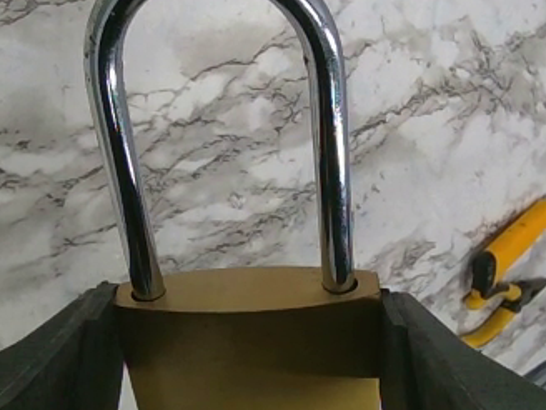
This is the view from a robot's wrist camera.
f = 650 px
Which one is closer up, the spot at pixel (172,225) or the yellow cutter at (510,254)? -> The spot at pixel (172,225).
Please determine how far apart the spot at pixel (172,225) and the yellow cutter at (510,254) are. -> 33.7 cm.
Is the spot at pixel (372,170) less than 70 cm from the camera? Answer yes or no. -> Yes.
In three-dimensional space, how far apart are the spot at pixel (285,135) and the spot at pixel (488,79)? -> 20.1 cm.
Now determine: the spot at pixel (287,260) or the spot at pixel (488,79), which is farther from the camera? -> The spot at pixel (488,79).
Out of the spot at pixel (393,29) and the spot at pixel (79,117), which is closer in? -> The spot at pixel (79,117).
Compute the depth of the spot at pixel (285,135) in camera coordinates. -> 34.7 cm.
